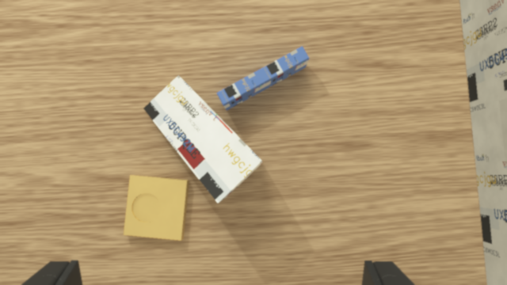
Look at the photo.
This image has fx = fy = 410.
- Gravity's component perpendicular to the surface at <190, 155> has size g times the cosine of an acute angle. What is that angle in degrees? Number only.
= 33
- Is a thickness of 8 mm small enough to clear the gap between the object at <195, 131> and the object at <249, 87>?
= Yep.
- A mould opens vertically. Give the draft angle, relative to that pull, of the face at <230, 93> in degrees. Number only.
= 89
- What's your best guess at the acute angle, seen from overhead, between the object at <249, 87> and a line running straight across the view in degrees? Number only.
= 29
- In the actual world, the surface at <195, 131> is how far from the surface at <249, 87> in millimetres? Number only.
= 73
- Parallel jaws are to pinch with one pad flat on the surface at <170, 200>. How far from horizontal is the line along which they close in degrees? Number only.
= 90
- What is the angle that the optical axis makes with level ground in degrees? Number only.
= 86
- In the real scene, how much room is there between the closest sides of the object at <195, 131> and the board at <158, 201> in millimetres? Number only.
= 18
